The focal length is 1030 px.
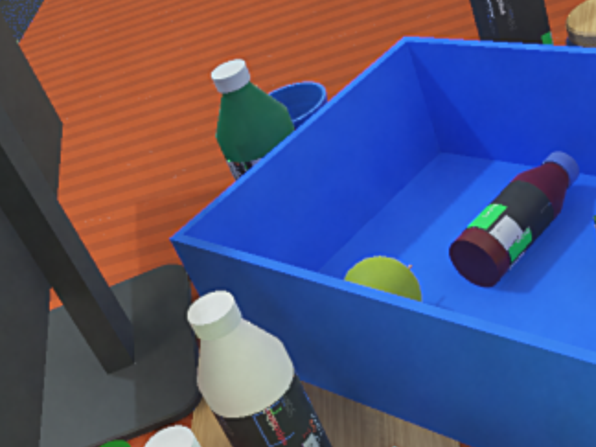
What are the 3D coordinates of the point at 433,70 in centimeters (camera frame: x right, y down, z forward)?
(12.0, -13.4, 92.7)

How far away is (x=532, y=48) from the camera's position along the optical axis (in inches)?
32.87

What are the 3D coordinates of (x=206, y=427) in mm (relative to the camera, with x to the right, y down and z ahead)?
(-70, 157, 785)

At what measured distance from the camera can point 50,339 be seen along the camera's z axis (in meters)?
0.946

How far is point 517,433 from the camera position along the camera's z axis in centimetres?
62.5

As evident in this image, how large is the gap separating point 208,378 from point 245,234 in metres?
0.221

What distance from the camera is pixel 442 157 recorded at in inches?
38.54

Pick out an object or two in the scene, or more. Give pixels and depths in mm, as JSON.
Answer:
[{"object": "bottle", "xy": [262, 407], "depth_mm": 630}]

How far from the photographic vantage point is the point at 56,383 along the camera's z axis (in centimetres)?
88.6

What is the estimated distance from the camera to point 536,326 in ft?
2.440

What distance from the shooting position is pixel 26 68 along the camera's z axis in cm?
103.4

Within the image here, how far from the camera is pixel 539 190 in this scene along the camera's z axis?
2.653ft
